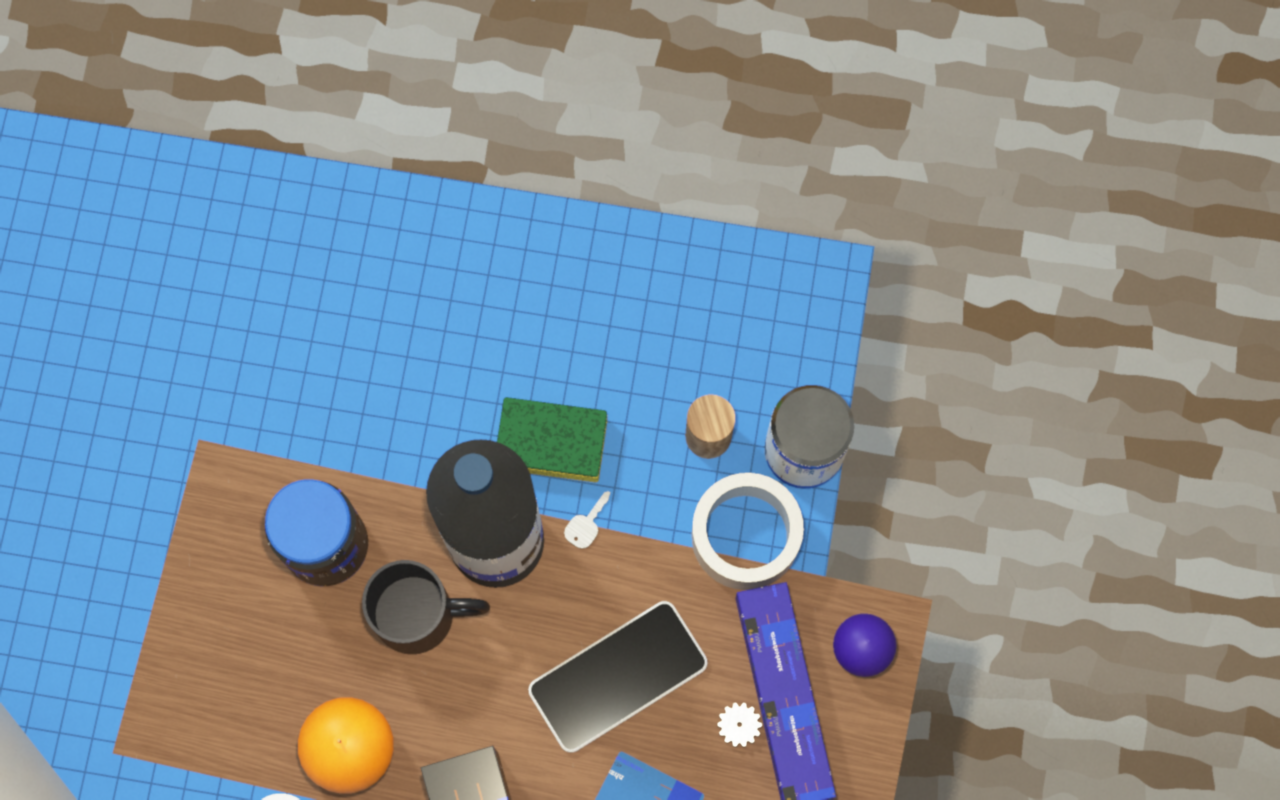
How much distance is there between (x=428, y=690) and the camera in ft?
6.719

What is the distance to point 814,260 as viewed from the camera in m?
2.144

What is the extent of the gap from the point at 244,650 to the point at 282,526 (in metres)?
0.161

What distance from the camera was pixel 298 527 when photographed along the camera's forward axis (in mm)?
1958

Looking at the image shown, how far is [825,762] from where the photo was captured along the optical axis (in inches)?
78.57

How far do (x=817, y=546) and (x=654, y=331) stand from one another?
0.254 meters

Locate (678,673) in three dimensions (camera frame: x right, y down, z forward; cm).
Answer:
(3.5, 24.8, 204.4)

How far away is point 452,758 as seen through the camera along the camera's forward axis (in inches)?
76.89

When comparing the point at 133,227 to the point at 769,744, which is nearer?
the point at 769,744

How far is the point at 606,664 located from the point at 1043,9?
60.03 inches

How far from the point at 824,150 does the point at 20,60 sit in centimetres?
113.8

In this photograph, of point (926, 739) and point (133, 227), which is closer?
point (133, 227)

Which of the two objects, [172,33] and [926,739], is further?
[172,33]

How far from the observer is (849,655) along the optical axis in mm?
2007

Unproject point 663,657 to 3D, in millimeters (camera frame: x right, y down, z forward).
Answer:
(21, 233, 2047)

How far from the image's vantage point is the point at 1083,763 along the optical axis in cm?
295.3

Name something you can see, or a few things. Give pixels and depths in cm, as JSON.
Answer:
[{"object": "mug", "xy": [413, 607], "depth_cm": 206.1}, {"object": "key", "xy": [585, 525], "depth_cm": 208.0}]

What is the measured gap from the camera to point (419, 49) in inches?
125.37
